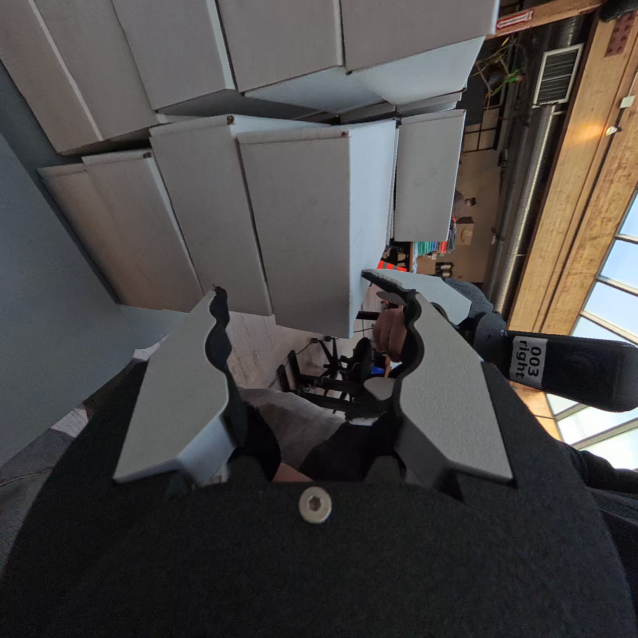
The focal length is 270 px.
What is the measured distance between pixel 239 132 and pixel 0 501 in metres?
0.32

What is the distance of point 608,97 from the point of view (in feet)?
13.03

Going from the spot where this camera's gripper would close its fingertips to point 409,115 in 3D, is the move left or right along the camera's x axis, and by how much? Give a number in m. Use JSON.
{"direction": "right", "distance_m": 0.087}

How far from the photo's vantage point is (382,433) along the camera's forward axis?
26.5cm

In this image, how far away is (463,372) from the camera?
0.08 metres

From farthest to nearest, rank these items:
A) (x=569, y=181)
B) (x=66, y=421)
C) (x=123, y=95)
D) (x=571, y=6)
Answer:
1. (x=569, y=181)
2. (x=571, y=6)
3. (x=66, y=421)
4. (x=123, y=95)

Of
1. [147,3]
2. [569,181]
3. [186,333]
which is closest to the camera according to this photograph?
[186,333]

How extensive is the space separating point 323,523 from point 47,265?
0.22 meters

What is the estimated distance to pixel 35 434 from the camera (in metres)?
0.17

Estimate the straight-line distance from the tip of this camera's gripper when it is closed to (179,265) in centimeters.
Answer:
10.1

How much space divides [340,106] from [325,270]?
0.510 feet

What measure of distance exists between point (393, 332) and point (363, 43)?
211 mm

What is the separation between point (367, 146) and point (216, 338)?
12.1 centimetres

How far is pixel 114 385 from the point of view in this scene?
377 millimetres

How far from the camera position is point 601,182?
4.45 metres

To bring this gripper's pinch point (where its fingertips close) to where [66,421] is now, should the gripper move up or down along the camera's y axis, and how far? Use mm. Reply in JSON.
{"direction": "down", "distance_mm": 131}

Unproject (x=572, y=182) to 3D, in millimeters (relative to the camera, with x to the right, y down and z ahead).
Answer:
(4353, -2346, 4593)

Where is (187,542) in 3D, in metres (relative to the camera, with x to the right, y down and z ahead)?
(-0.022, 0.037, 0.045)

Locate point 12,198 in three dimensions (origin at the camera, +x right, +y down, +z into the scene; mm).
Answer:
(-176, -69, 154)

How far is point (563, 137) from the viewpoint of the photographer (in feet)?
14.19

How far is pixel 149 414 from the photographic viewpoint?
0.230ft

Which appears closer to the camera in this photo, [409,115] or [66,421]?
[409,115]

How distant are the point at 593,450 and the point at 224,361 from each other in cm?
694.5

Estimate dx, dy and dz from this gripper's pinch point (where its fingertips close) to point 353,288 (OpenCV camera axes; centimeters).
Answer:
(2.0, -0.3, 0.1)

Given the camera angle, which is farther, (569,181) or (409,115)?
(569,181)

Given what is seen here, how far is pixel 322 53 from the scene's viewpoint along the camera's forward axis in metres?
0.11

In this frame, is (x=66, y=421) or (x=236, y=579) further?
(x=66, y=421)
